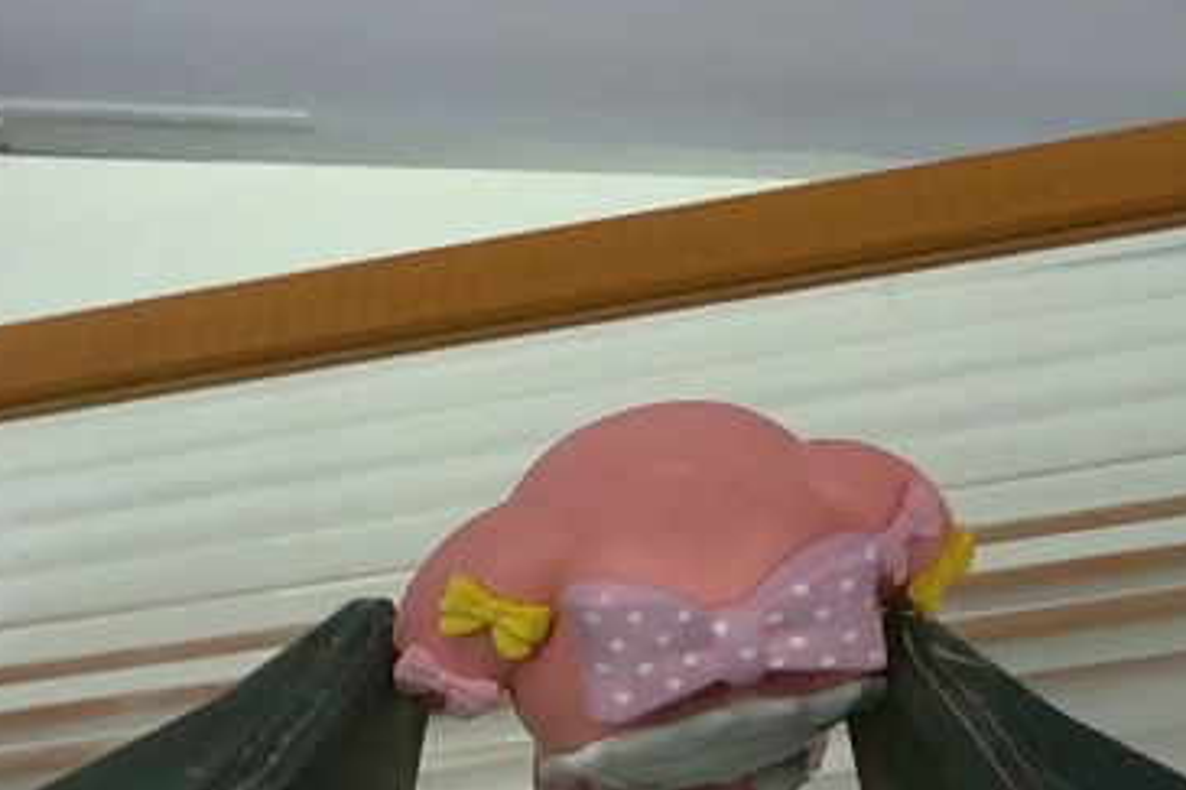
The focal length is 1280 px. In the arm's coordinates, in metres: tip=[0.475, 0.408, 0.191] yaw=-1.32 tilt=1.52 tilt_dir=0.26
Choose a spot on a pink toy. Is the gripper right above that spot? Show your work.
Pink toy: at (670, 593)
Going straight down, the gripper lands at: (621, 585)
Error right in the image ≈ 0.011 m
Error up in the image ≈ -0.018 m
Image right, in the arm's axes = (cos(yaw), sin(yaw)) = (cos(-1.32), sin(-1.32)) = (0.248, -0.969)
Image up, in the arm's axes = (-sin(yaw), cos(yaw)) = (0.969, 0.248)
Move = error right × image right + error up × image up = 0.011 × (0.248, -0.969) + (-0.018) × (0.969, 0.248) = (-0.015, -0.015) m
Target = tip + move = (0.475, 0.408) + (-0.015, -0.015) = (0.460, 0.393) m
Length of the move = √((-0.015)² + (-0.015)²) = 0.021 m
Lined up (within 0.02 m)? 0.021 ≥ 0.02, so no
